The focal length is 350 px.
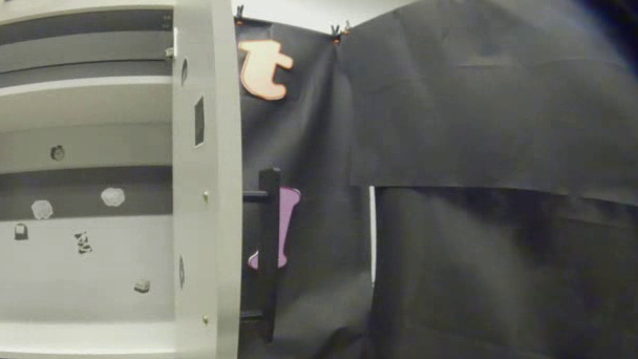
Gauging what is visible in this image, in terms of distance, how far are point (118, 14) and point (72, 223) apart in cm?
49.3

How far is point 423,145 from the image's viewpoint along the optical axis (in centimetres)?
94.6

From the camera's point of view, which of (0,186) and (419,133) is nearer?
(0,186)

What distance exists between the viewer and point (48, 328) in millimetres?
375

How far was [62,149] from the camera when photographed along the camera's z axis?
551 mm

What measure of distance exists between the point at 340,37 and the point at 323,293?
1.123m

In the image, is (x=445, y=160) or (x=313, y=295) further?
(x=313, y=295)

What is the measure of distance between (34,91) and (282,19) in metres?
1.058

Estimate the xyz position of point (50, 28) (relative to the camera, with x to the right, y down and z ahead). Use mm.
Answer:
(-424, -368, 423)

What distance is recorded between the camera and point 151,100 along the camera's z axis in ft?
1.713

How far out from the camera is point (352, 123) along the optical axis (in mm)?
1217

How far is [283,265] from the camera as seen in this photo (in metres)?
1.043

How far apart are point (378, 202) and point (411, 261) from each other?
0.254 metres

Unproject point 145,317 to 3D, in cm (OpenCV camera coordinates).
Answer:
(-32.1, 29.6, 52.1)

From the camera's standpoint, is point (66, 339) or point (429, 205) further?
point (429, 205)

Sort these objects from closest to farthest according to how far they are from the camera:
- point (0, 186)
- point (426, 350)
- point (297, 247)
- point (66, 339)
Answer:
1. point (66, 339)
2. point (0, 186)
3. point (426, 350)
4. point (297, 247)

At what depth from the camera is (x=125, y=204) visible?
1.985ft

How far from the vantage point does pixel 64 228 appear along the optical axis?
52.9 cm

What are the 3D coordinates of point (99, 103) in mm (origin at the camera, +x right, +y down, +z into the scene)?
(-355, -174, 483)

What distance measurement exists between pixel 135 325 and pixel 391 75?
107.7cm

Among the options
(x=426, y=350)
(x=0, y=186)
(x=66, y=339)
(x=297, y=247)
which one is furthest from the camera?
(x=297, y=247)

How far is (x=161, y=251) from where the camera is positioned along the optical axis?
2.063 ft

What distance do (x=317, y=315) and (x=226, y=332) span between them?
95.7cm
